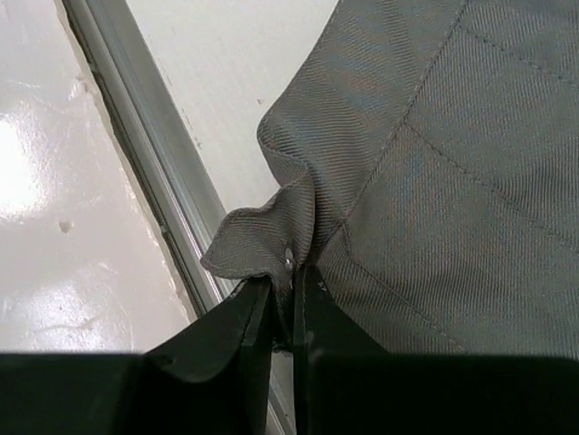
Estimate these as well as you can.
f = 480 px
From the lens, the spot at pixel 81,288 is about 22.5 cm away.
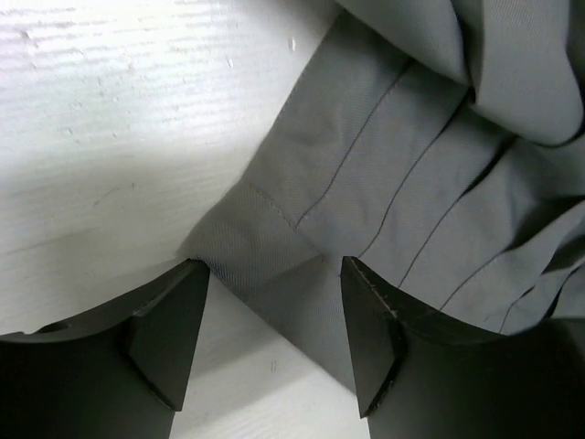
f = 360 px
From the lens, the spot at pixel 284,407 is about 19.8 cm away.
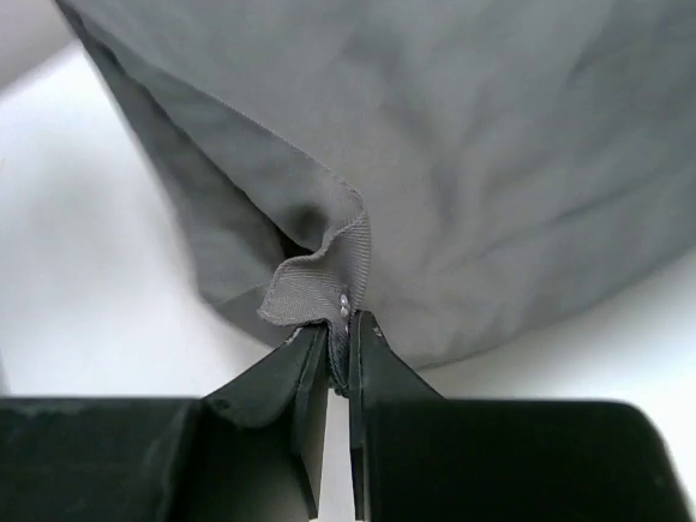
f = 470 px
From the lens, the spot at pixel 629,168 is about 27.4 cm away.
